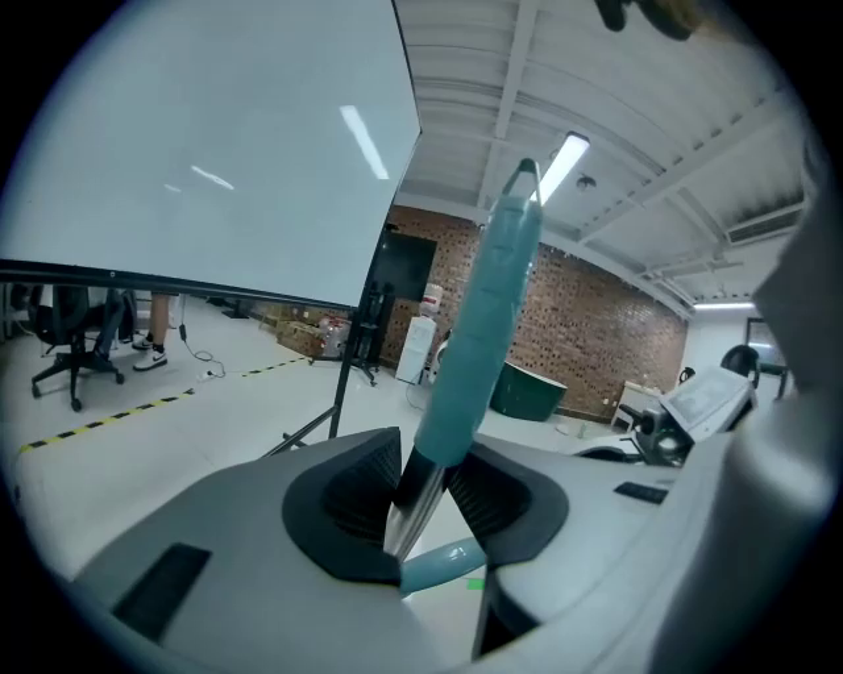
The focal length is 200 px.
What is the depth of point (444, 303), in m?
2.818
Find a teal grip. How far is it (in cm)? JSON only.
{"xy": [484, 328], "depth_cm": 7.0}
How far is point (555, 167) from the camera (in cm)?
126.7
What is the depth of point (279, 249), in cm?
32.0
